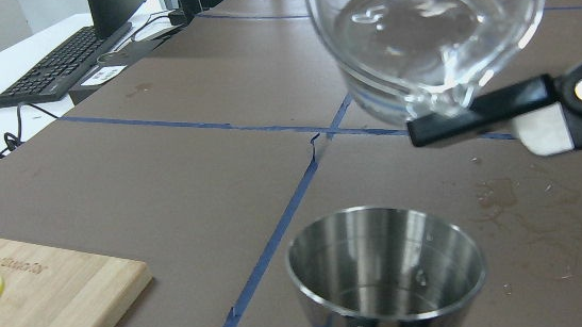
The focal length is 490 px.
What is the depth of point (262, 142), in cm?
57.1
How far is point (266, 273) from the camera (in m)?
0.399
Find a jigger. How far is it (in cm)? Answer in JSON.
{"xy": [388, 279], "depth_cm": 14.4}
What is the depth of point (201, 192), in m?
0.503
